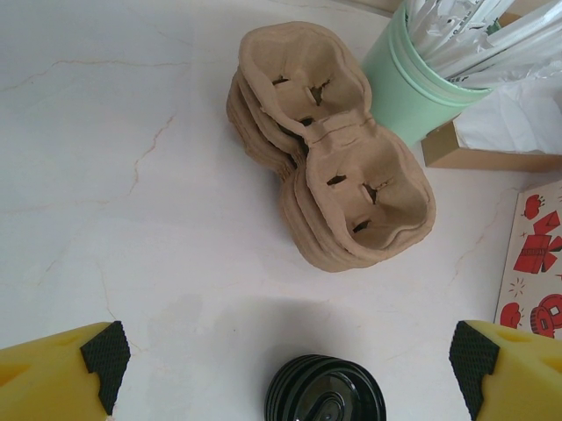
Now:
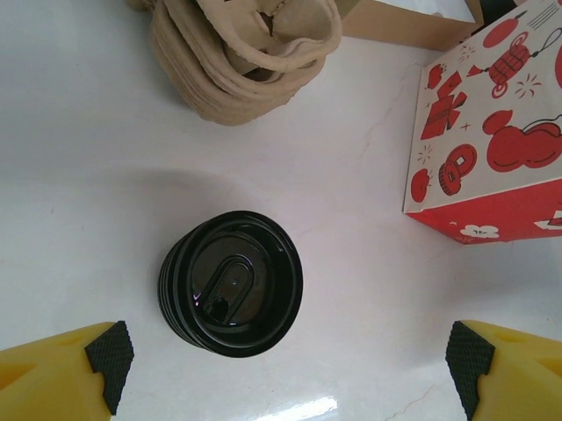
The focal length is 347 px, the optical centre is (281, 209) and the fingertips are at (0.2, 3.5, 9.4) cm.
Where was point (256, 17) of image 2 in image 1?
[363, 191]
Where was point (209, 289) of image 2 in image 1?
[308, 419]
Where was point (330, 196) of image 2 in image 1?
[416, 325]
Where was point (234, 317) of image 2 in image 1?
out of view
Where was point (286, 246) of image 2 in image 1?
[376, 398]
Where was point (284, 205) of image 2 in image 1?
[372, 332]
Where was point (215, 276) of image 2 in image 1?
[314, 409]
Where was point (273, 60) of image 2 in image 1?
[375, 254]
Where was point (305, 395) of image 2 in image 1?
out of view
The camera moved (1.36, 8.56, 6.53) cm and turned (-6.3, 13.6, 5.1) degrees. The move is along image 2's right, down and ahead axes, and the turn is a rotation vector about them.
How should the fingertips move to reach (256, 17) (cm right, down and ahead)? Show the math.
Same point in image 1: (363, 191)
Lens distortion: small
Corrected for the turn = (363, 191) rotated by (6.3, -13.6, -5.1) degrees = (276, 150)
Disparity in y = 150 − 17 = 133 px
Pixels from centre = 150 − 209 = -59 px
Depth = (focal length × move down − pixels from centre × move ahead) / disparity = (347 × 8.56 − (-59) × 6.53) / 133 = (2970.32 − (-385.27)) / 133 = 3355.59 / 133 = 25.2 cm
Right of the camera ≈ -1.8 cm
Down from the camera ≈ -14.1 cm
Offset = (right, down, depth) − fingertips = (-1.8, -14.1, 25.2) − (0.2, 3.5, 9.4) = (-2.0, -17.6, 15.8) cm
Between the fingers? no
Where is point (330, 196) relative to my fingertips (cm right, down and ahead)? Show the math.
Same point in image 1: (416, 325)
Lens distortion: small
Corrected for the turn = (416, 325) rotated by (6.3, -13.6, -5.1) degrees = (332, 270)
Disparity in y = 270 − 196 = 74 px
Pixels from centre = 270 − 209 = 61 px
Depth = (focal length × move down − pixels from centre × move ahead) / disparity = (347 × 8.56 − 61 × 6.53) / 74 = (2970.32 − 398.33) / 74 = 2571.99 / 74 = 34.8 cm
Right of the camera = (x − centre x) × depth / focal length = (330 − 281) × 34.8 / 347 = 4.9 cm
Down from the camera = (y − centre y) × depth / focal length = (196 − 209) × 34.8 / 347 = -1.3 cm
Offset = (right, down, depth) − fingertips = (4.9, -1.3, 34.8) − (0.2, 3.5, 9.4) = (4.7, -4.8, 25.4) cm
Between the fingers? no
